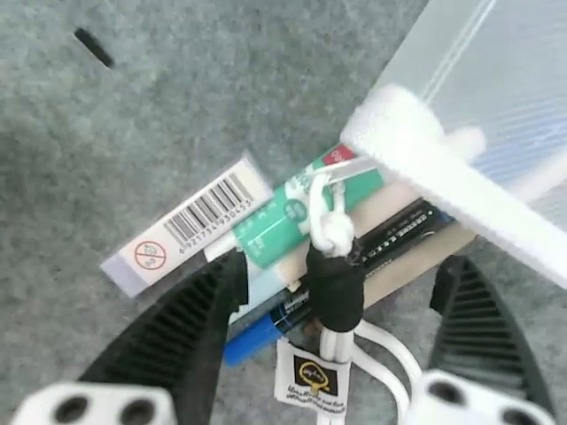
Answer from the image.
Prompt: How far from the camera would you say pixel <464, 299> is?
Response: 10.3 cm

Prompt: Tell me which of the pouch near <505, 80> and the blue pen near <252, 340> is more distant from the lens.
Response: the blue pen

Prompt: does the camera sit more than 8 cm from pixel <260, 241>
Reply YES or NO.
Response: YES

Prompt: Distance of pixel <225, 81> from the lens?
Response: 12.7 cm

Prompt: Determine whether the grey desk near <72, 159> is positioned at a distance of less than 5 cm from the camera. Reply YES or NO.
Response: NO

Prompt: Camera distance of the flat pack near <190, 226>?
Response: 12.4 cm

